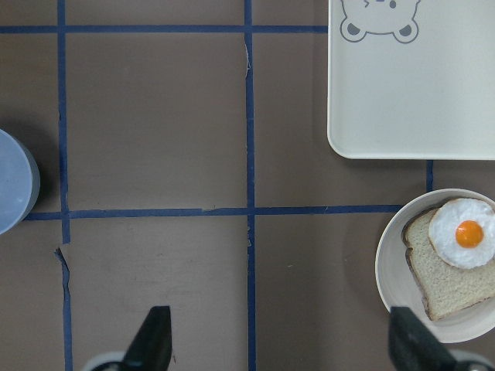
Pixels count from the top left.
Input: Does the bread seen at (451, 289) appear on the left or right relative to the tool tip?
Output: Right.
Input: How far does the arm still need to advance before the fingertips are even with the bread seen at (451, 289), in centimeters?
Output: Roughly 29.6 centimeters.
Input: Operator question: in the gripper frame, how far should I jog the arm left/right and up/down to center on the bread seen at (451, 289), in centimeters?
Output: 24.7 centimeters right; 11.0 centimeters down.
